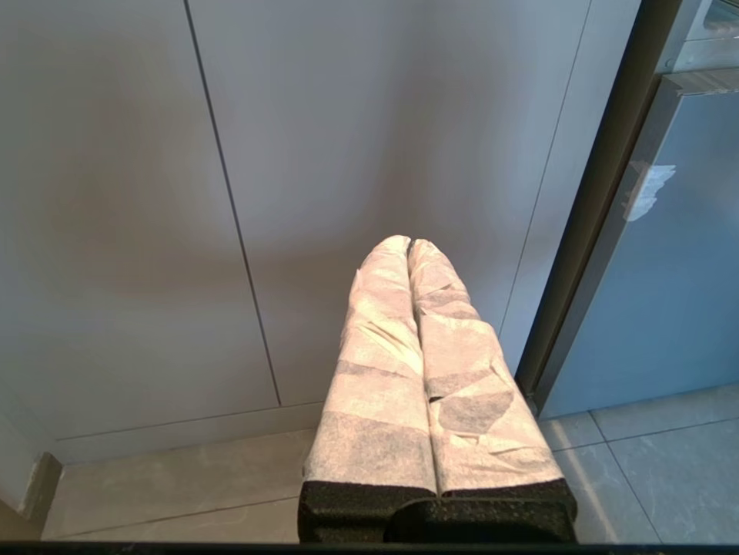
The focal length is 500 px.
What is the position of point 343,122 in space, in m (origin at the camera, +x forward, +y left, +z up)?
(0.648, 0.034, 0.198)

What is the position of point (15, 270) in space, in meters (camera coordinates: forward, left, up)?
(0.700, 0.494, 0.009)

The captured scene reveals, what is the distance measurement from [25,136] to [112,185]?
0.104 meters

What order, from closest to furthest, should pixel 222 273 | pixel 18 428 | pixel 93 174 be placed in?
pixel 93 174, pixel 222 273, pixel 18 428

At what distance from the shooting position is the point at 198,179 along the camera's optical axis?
26.18 inches

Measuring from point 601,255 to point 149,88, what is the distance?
69.6cm

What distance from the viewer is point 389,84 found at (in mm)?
626

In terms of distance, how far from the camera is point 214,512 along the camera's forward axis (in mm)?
1026

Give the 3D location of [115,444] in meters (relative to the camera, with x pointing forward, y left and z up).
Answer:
(1.052, 0.532, -0.347)

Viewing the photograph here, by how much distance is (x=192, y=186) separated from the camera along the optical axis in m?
0.670

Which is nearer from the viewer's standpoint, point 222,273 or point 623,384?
point 222,273

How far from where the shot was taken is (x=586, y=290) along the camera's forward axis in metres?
0.888

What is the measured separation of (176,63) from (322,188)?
9.40 inches

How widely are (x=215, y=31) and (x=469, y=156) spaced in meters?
0.366

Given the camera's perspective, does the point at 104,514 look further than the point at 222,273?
Yes

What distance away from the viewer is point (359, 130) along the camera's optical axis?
2.171 feet

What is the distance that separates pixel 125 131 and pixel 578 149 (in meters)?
0.615

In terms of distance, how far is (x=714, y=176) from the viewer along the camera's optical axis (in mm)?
727

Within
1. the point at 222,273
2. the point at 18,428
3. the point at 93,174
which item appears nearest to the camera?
the point at 93,174

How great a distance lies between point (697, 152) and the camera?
691 mm

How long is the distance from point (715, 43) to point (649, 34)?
8.6 cm

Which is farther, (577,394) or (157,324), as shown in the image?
(577,394)

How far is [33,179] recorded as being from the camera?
616 mm
